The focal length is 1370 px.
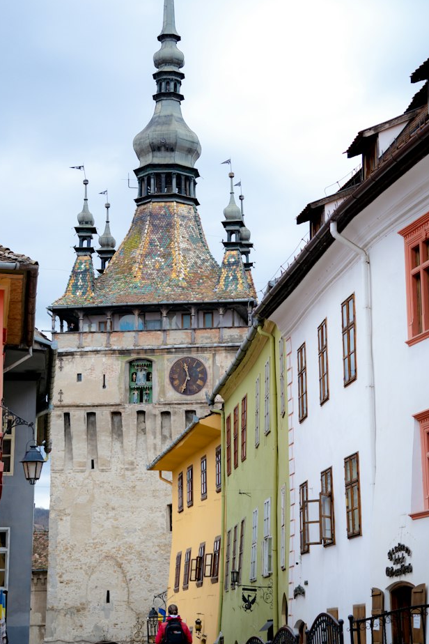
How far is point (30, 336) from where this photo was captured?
79.8 ft

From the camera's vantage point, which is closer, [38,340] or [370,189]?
[370,189]

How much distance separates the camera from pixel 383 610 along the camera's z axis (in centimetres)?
1800

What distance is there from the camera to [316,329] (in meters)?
23.4

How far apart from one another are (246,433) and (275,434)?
16.5 ft

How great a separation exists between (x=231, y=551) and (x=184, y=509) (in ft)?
38.6

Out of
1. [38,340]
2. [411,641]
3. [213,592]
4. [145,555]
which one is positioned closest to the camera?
[411,641]

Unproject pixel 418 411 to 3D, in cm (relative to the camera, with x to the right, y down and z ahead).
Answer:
(251, 110, 1699)

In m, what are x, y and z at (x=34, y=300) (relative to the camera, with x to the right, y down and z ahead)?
(-2.88, -0.34, 21.76)

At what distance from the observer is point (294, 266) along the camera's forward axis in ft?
75.1

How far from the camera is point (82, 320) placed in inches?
3104

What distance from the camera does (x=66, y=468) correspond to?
71.4m

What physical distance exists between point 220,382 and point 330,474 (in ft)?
44.8

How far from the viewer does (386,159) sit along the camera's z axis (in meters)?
19.5

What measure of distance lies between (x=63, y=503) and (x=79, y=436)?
140 inches

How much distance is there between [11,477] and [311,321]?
8377 millimetres

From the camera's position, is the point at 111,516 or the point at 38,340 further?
the point at 111,516

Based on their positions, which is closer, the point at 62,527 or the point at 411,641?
the point at 411,641

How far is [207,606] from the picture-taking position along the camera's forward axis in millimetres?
40893

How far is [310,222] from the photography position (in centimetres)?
2403

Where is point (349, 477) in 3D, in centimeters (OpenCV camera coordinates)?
(198, 227, 2027)

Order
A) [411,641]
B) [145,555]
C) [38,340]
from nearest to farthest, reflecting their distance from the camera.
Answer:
[411,641]
[38,340]
[145,555]

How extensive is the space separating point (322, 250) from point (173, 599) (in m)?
33.5
